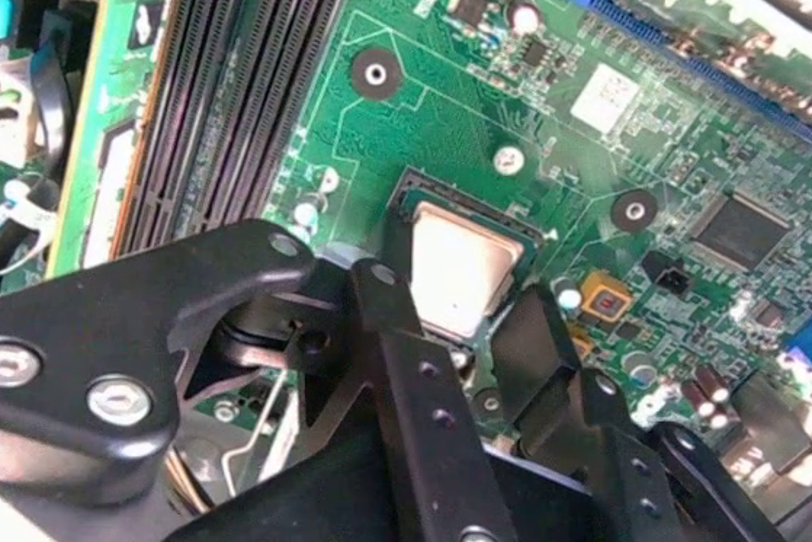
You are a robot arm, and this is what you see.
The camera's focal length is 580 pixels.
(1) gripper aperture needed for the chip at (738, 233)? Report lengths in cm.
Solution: 1.6 centimeters.
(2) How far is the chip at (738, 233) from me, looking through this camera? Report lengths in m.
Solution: 0.155 meters.
